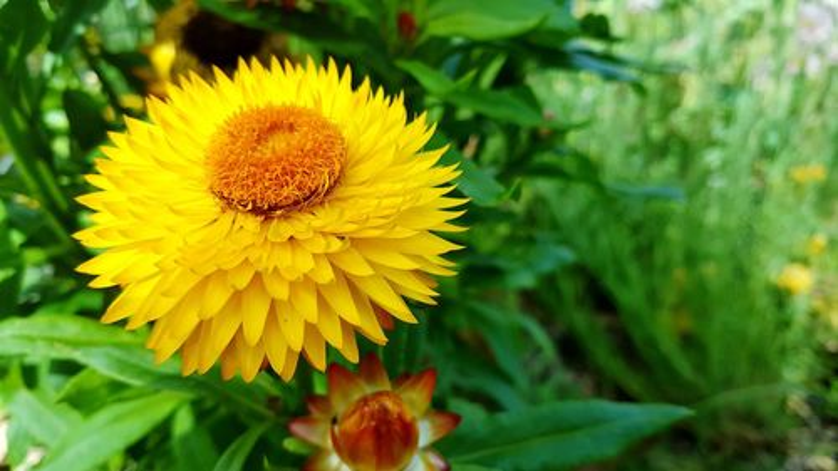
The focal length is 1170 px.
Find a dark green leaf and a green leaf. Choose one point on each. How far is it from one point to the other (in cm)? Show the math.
Dark green leaf: pixel (498, 106), depth ≈ 22.2 cm
Green leaf: pixel (558, 434), depth ≈ 22.5 cm
Gap across the image ≈ 6.4 cm
Depth gap = 22.5 − 22.2 = 0.3 cm
Straight-line distance = √(gap across the image² + depth gap²) = √(6.4² + 0.3²) = 6.4 cm
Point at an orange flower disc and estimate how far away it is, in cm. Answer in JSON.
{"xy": [275, 160], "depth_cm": 18.3}
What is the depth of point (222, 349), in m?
0.17
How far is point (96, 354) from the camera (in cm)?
20.6
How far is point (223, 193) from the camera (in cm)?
18.1
